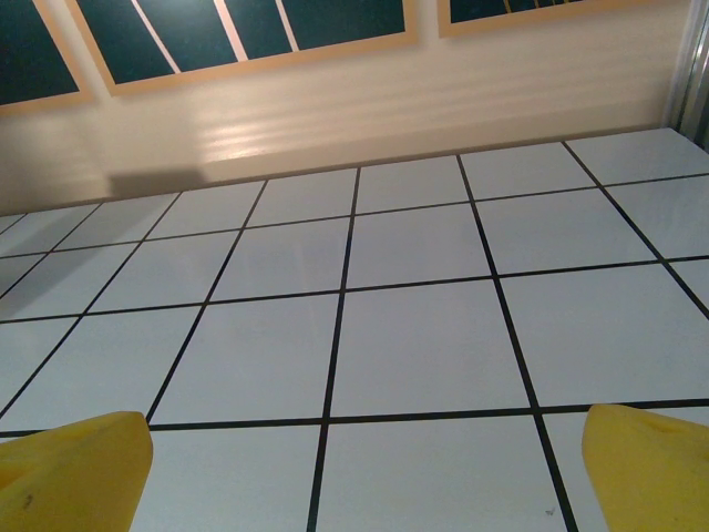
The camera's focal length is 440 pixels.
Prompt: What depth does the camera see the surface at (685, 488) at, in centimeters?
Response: 6.5 cm

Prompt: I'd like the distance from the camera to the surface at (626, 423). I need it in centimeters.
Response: 7.8 cm

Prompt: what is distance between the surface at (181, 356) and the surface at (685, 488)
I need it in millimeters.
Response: 261 mm

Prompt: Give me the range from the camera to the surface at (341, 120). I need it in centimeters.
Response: 46.4 cm

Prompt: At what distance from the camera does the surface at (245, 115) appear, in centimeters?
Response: 46.9 cm

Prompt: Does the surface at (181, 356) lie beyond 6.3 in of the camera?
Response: Yes

